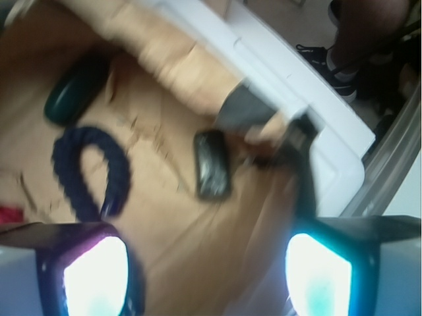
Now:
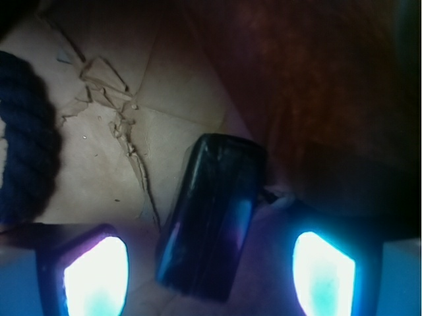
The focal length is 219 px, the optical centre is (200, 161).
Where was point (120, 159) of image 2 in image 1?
[160, 163]
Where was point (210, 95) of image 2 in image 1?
[196, 119]
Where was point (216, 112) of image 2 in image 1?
[202, 127]
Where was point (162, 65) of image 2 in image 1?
[168, 111]
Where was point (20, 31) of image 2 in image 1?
[92, 113]
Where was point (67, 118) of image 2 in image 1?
[129, 149]
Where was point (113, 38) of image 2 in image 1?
[141, 105]
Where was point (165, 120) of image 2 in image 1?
[177, 137]
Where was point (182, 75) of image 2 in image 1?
[179, 113]
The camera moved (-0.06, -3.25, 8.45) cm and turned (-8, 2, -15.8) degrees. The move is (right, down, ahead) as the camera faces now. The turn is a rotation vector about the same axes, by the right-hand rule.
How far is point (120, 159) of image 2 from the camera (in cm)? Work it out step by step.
Match in image 1: (160, 163)
Lens distortion: small
With the camera's turn undone = (160, 163) rotated by (8, -2, 15.8) degrees = (157, 120)
Disparity in y = 120 - 159 = -39 px
Pixels from centre = 120 - 161 = -41 px
Depth = (focal length * move down - pixels from centre * move ahead) / disparity = (219 * (-3.25) - (-41) * 8.45) / (-39) = (-711.75 - (-346.45)) / (-39) = -365.3 / (-39) = 9.4 cm
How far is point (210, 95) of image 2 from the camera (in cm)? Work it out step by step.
Match in image 1: (196, 119)
Lens distortion: small
With the camera's turn undone = (196, 119) rotated by (8, -2, 15.8) degrees = (204, 86)
Disparity in y = 86 - 95 = -9 px, too small to triangulate
Depth ≈ 10.0 cm
